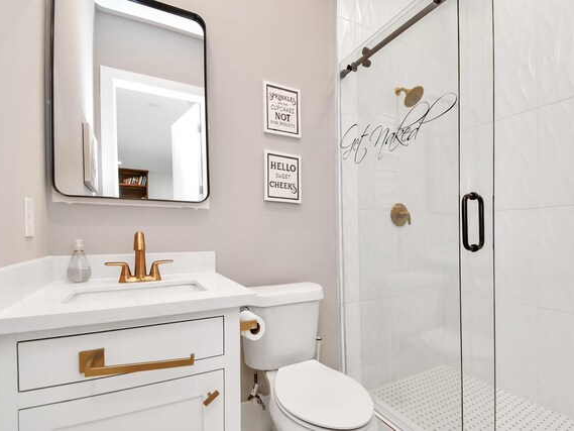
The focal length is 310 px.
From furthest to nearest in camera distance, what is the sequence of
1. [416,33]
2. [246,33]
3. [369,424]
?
[246,33]
[416,33]
[369,424]

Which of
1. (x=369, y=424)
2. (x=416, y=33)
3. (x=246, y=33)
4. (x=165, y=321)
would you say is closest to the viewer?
(x=165, y=321)

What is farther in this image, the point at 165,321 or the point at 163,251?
the point at 163,251

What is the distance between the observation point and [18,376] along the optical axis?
2.13ft

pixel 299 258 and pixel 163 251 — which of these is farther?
pixel 299 258

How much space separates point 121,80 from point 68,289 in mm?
791

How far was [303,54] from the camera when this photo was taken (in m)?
1.66

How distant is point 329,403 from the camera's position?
104 centimetres

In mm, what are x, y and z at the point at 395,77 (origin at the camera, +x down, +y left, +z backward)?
(-616, -487, -1383)

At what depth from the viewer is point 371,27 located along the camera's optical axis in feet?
5.52

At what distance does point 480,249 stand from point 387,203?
1.60ft

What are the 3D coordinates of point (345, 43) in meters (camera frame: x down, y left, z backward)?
(-0.96, -0.33, -1.74)

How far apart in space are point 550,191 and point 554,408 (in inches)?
39.0

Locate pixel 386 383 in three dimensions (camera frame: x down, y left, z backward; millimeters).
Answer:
(791, -473, -1465)

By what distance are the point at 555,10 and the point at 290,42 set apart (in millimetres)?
1215

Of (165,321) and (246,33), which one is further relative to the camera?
(246,33)

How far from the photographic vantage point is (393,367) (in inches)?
55.9

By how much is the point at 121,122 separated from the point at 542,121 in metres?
1.86

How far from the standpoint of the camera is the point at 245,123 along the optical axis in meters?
1.48

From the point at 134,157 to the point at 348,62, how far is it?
1.21 m

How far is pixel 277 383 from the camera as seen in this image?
1.18 metres

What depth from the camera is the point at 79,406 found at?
2.29 ft

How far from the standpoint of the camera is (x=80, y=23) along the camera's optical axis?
1.18 meters
